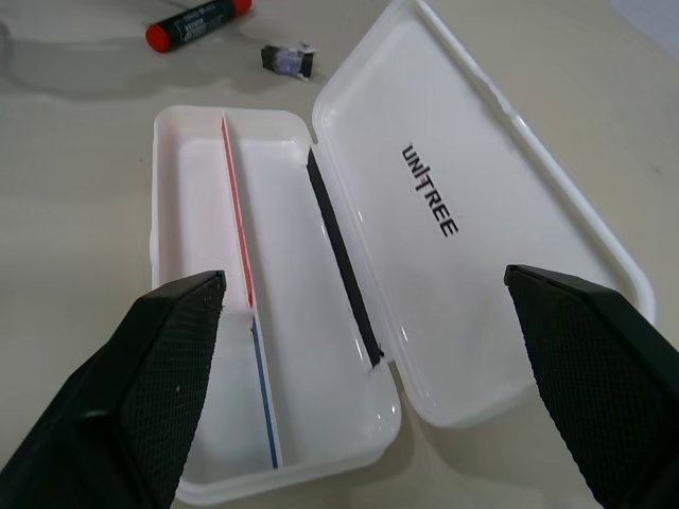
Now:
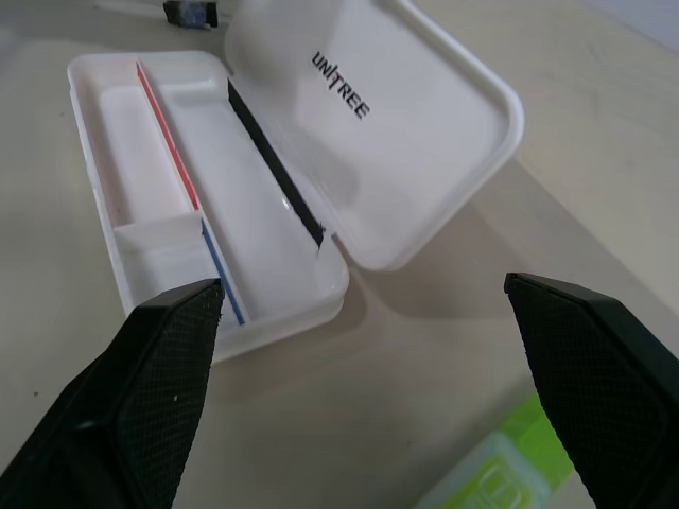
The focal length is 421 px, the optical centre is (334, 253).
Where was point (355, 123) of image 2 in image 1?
[439, 239]
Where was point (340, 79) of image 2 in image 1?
[429, 183]
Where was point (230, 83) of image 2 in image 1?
[312, 151]
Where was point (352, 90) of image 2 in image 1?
[441, 201]
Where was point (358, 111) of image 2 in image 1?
[443, 227]
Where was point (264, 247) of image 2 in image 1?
[314, 351]
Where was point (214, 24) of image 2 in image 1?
[307, 75]
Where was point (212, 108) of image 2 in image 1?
[289, 172]
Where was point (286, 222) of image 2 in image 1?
[343, 322]
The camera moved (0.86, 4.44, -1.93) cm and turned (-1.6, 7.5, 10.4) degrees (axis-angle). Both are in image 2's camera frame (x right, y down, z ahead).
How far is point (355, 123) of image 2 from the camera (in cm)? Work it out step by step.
In image 1: (439, 239)
Lens distortion: small
Corrected for the turn = (439, 239) rotated by (1.6, -7.5, -10.4) degrees = (377, 214)
Disparity in y = 214 − 123 = 91 px
Pixels from centre = 214 − 253 = -39 px
Depth = (focal length × move down − pixels from centre × move ahead) / disparity = (421 × 4.44 − (-39) × (-1.93)) / 91 = (1869.24 − 75.27) / 91 = 1793.97 / 91 = 19.7 cm
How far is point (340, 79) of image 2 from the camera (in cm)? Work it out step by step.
In image 1: (429, 183)
Lens distortion: small
Corrected for the turn = (429, 183) rotated by (1.6, -7.5, -10.4) degrees = (358, 161)
Disparity in y = 161 − 79 = 82 px
Pixels from centre = 161 − 253 = -92 px
Depth = (focal length × move down − pixels from centre × move ahead) / disparity = (421 × 4.44 − (-92) × (-1.93)) / 82 = (1869.24 − 177.56) / 82 = 1691.68 / 82 = 20.6 cm
